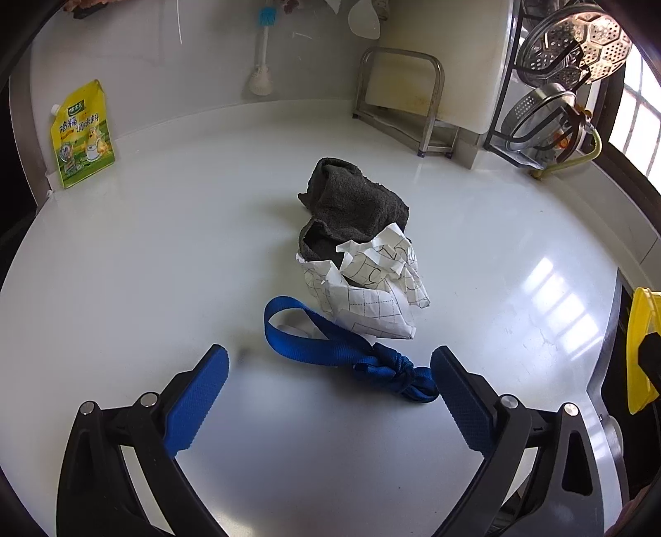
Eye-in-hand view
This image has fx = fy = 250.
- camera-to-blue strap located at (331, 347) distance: 12.1 centimetres
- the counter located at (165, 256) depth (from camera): 16.8 centimetres
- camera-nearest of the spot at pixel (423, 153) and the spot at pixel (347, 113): the spot at pixel (423, 153)
